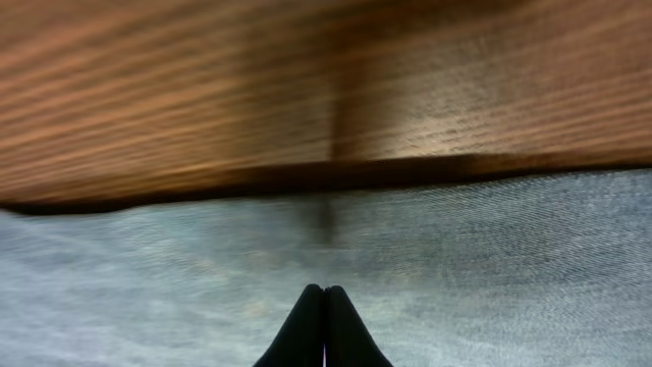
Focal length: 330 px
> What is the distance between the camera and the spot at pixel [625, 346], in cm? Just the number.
12.5
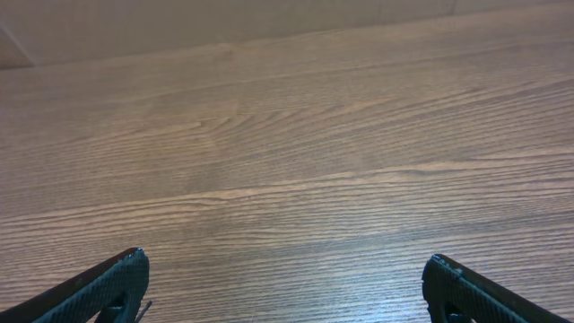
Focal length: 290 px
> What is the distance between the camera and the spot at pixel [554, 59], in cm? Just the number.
41.2
